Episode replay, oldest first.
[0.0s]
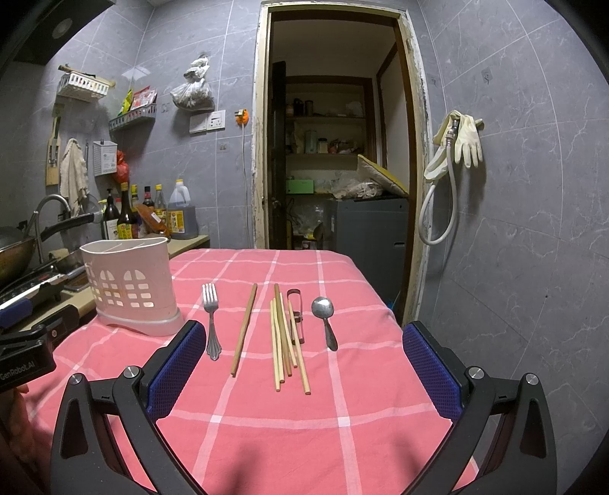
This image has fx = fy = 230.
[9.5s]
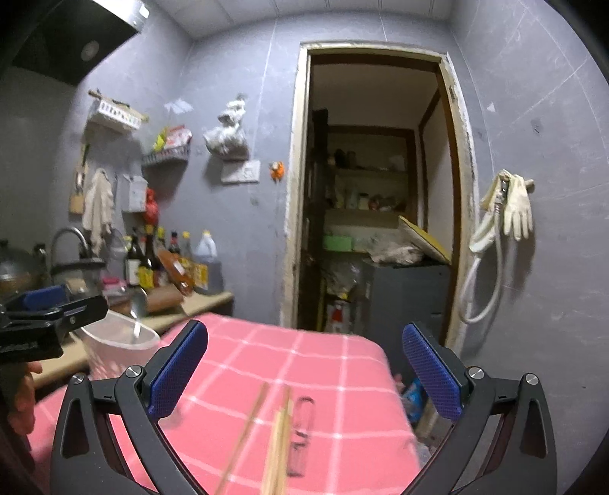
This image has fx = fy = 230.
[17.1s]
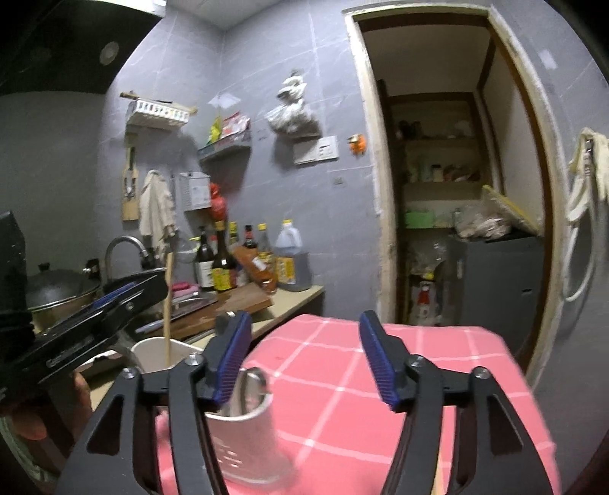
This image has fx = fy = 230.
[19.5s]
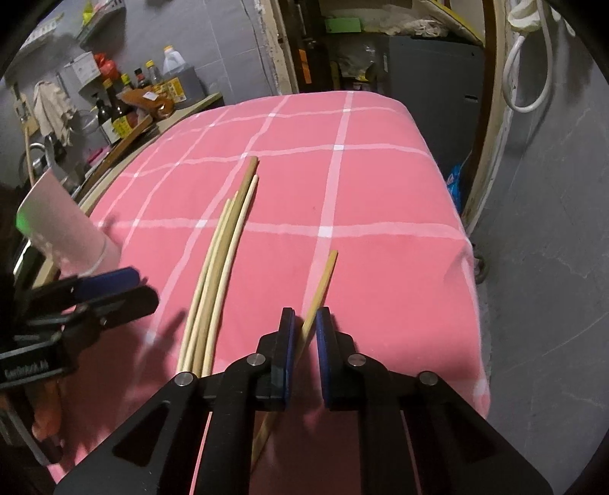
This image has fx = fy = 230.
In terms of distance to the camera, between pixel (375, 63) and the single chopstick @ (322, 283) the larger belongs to pixel (375, 63).
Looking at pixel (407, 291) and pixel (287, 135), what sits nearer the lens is pixel (407, 291).
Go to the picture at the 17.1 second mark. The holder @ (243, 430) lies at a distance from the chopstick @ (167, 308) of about 17.3 cm.
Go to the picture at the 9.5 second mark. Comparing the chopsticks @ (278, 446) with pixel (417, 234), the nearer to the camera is the chopsticks @ (278, 446).
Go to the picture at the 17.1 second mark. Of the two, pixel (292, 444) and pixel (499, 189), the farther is pixel (499, 189).
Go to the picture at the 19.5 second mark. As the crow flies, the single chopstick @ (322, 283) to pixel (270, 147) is 17.8 cm.
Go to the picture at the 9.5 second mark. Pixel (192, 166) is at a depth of 96.0 cm.
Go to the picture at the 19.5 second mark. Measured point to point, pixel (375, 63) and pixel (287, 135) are 136.7 cm apart.
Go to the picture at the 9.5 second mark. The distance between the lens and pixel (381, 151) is 201.8 cm.
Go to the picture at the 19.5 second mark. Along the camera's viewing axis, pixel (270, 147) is 24.2 cm out.
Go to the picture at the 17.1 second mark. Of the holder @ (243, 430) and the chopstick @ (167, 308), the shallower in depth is the holder.
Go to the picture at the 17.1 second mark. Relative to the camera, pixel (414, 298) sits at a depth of 169.9 cm.
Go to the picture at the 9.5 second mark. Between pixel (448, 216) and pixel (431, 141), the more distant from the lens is pixel (431, 141).
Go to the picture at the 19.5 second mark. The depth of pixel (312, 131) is 24.5 cm.
